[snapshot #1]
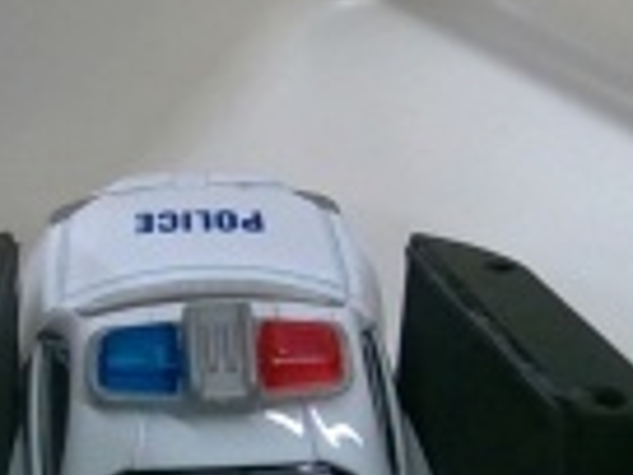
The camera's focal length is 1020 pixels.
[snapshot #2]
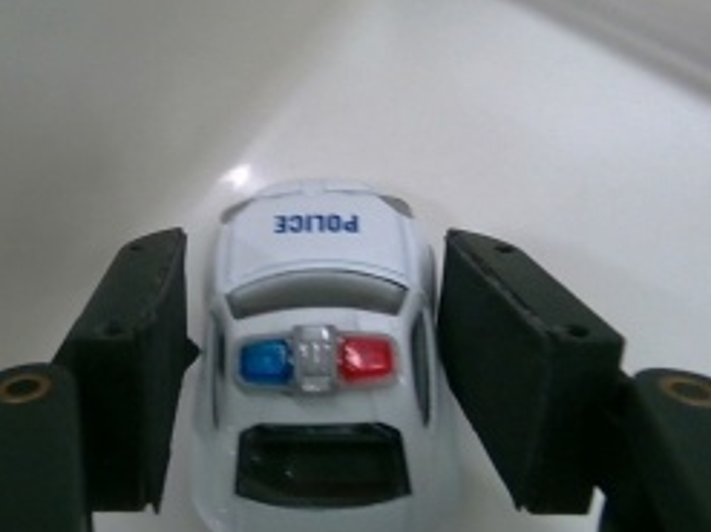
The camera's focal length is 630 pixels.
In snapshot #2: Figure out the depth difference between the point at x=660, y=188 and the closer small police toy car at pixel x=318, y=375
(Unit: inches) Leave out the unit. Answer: 2.2
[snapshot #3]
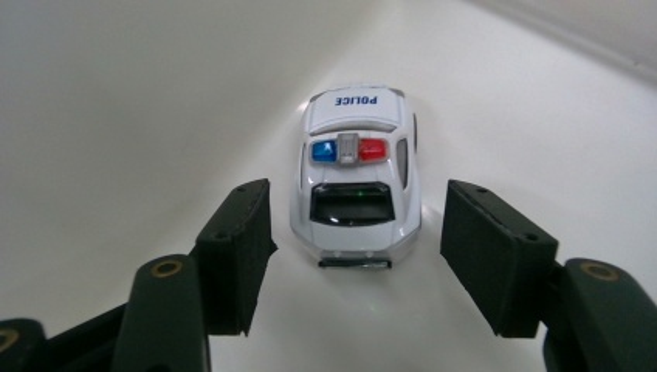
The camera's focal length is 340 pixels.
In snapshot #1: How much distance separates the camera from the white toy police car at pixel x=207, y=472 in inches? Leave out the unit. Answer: 2.9
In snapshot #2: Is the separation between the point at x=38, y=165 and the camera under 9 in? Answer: Yes.
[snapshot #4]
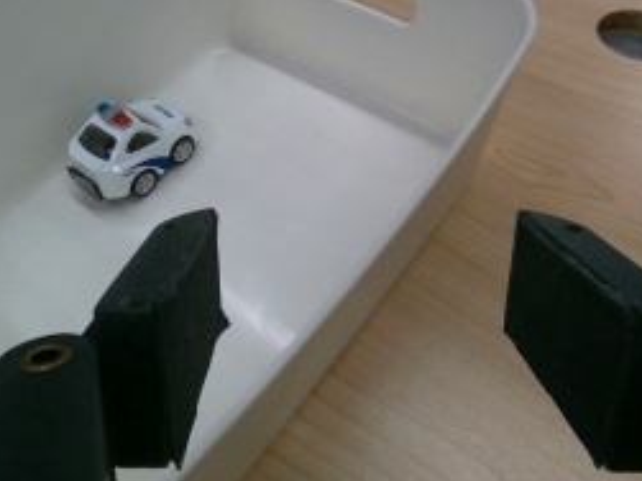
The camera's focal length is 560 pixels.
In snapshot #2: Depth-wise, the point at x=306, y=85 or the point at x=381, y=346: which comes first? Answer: point at x=381, y=346
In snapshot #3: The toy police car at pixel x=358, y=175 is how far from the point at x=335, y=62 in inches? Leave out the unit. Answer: 2.5
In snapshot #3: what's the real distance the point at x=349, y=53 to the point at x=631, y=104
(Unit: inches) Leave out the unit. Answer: 4.2
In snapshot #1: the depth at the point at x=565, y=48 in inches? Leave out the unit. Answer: 7.2
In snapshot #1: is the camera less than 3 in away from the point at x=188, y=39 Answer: No.
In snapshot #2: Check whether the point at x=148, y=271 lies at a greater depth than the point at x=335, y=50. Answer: No.
